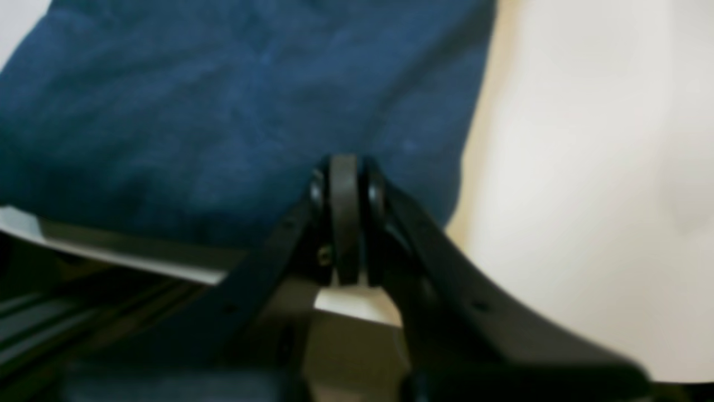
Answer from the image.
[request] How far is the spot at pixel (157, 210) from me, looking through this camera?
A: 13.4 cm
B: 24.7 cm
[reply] A
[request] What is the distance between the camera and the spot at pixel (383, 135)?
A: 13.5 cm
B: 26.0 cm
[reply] A
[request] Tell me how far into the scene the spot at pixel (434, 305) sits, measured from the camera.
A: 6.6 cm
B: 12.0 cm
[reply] A
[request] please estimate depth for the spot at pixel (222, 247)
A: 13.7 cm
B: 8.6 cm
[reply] A
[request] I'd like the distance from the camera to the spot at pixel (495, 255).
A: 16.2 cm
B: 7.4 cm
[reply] A
